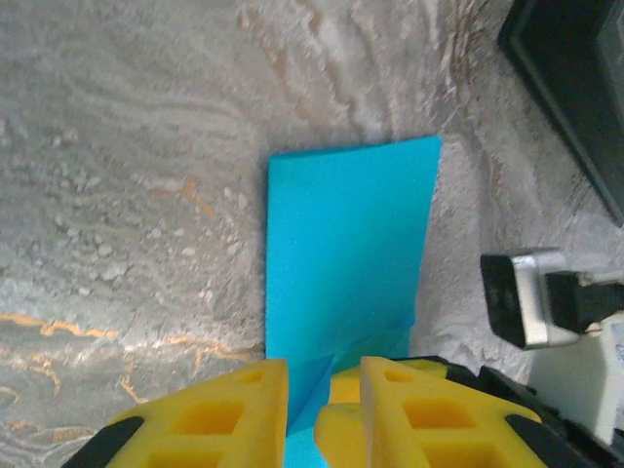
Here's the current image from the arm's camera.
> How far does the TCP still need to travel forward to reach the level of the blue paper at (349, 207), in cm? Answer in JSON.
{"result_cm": 7.9}
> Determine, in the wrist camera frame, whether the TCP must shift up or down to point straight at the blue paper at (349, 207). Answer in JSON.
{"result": "up"}
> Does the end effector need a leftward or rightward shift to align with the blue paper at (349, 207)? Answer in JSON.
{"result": "right"}
